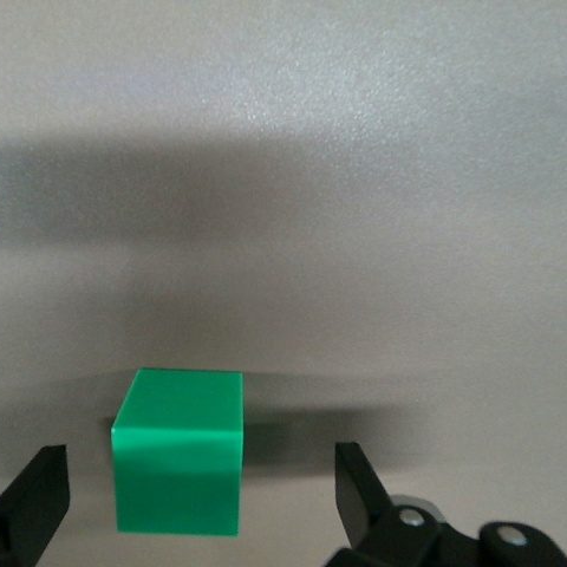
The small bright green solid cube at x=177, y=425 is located 1.7 in from the end effector's fingertips.
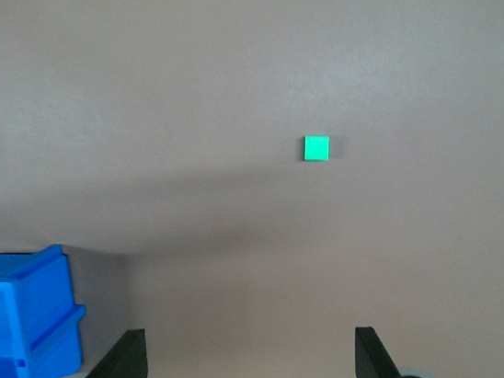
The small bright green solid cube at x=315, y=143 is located 15.7 in from the end effector's fingertips.
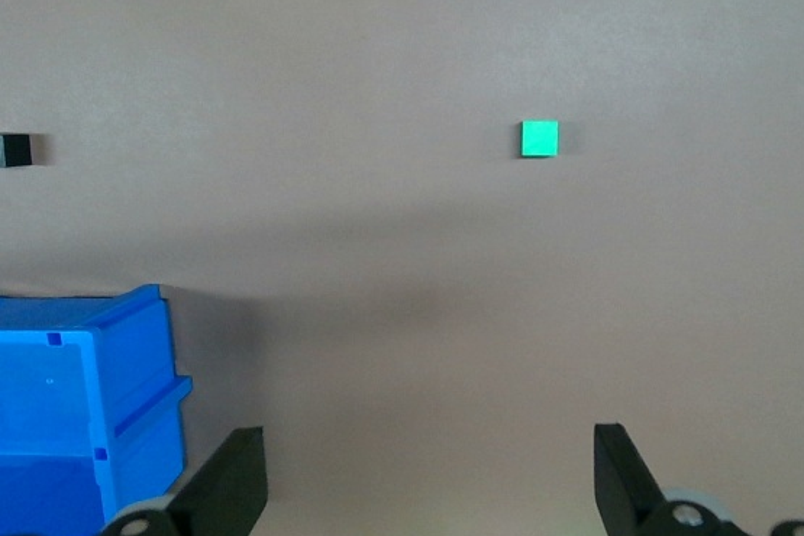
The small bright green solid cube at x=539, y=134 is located 17.3 in from the end effector's fingertips.
